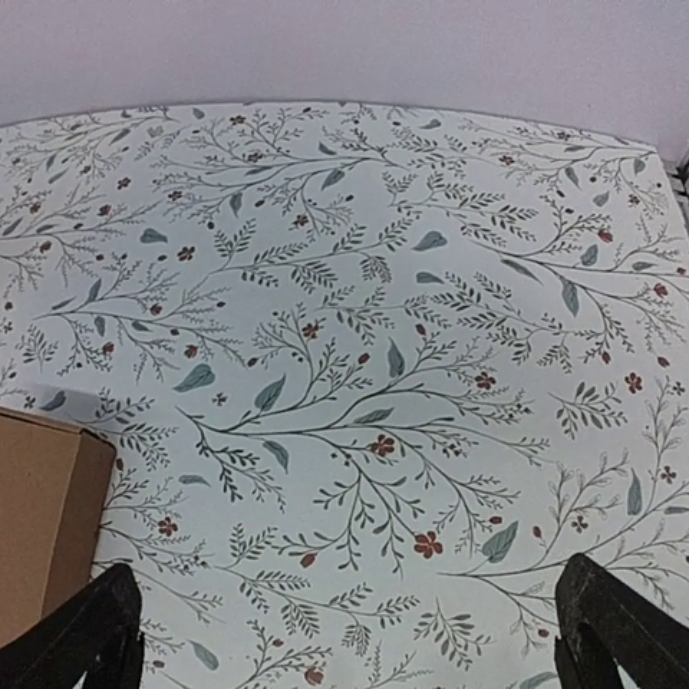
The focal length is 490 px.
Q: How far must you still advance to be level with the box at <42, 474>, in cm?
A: 15.6 cm
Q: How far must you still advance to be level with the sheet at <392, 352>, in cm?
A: 26.8 cm
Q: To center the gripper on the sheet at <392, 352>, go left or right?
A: right
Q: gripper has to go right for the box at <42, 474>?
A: nope
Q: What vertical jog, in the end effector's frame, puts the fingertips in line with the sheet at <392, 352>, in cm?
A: down 7.5 cm
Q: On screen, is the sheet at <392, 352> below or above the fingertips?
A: above
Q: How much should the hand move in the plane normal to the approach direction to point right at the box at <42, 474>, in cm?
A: left 20.3 cm, down 11.2 cm
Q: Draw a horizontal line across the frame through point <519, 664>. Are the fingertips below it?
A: nope
